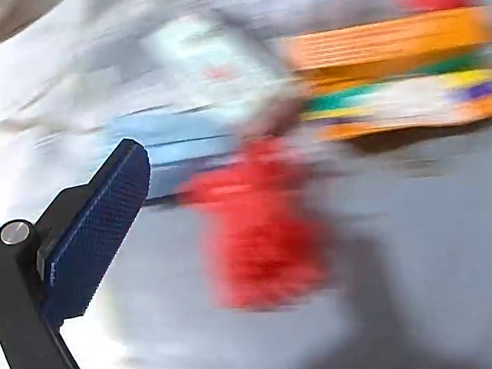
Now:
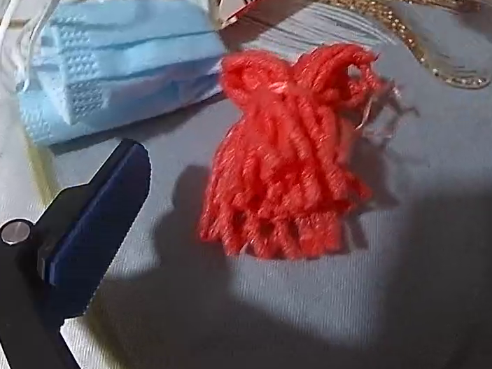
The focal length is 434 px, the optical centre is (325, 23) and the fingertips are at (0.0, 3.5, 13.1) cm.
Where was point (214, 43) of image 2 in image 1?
[228, 144]
